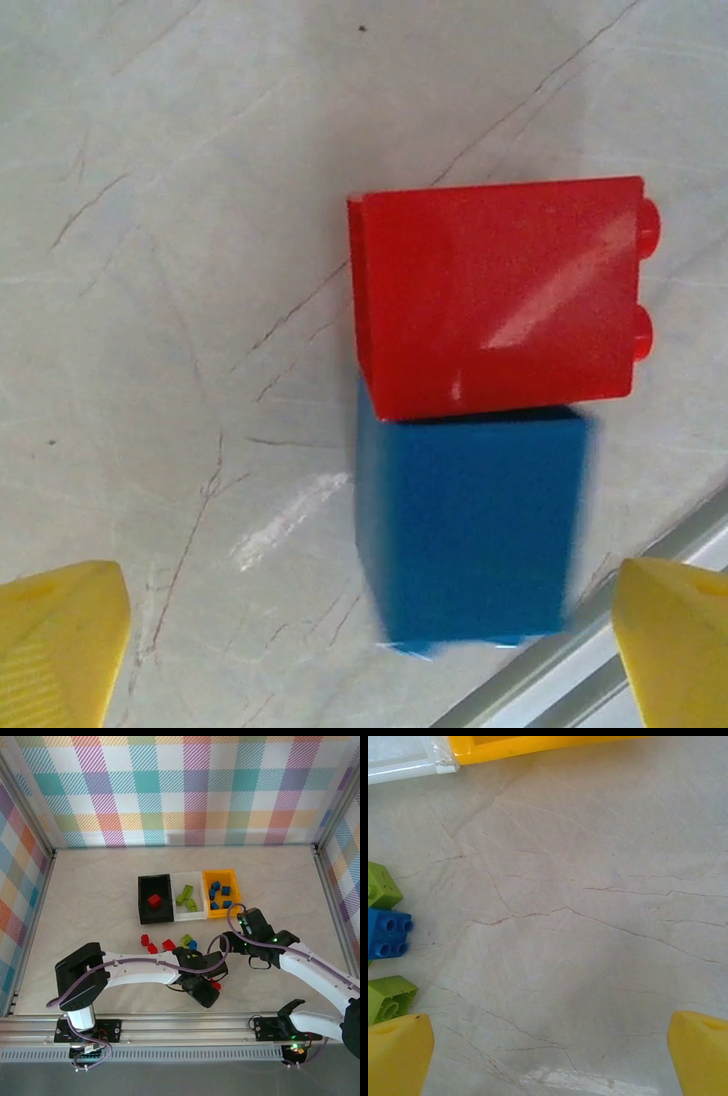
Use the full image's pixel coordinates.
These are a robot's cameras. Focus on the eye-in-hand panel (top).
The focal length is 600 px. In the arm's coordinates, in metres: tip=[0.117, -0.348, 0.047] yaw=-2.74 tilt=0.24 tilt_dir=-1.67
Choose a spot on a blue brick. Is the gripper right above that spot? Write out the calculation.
Blue brick: at (472, 524)
Where the gripper would land: (369, 591)
Error right in the picture ≈ 0.015 m
Error up in the picture ≈ 0.012 m
Picture right, in the arm's axes = (cos(yaw), sin(yaw)) = (cos(-2.74), sin(-2.74)) = (-0.920, -0.391)
Picture up, in the arm's axes = (-sin(yaw), cos(yaw)) = (0.391, -0.920)
Move = error right × picture right + error up × picture up = 0.015 × (-0.920, -0.391) + 0.012 × (0.391, -0.920) = (-0.009, -0.017) m
Goal = tip + move = (0.117, -0.348) + (-0.009, -0.017) = (0.108, -0.365) m
Length of the move = √((-0.009)² + (-0.017)²) = 0.019 m
Lined up (within 0.02 m)? 0.019 < 0.02, so yes
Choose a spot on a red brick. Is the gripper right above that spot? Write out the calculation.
Red brick: at (494, 296)
Where the gripper would land: (369, 591)
Error right in the picture ≈ 0.017 m
Error up in the picture ≈ 0.046 m
Picture right, in the arm's axes = (cos(yaw), sin(yaw)) = (cos(-2.74), sin(-2.74)) = (-0.920, -0.391)
Picture up, in the arm's axes = (-sin(yaw), cos(yaw)) = (0.391, -0.920)
Move = error right × picture right + error up × picture up = 0.017 × (-0.920, -0.391) + 0.046 × (0.391, -0.920) = (0.002, -0.049) m
Goal = tip + move = (0.117, -0.348) + (0.002, -0.049) = (0.119, -0.397) m
Length of the move = √(0.002² + (-0.049)²) = 0.049 m
Lined up (within 0.02 m)? 0.049 ≥ 0.02, so no
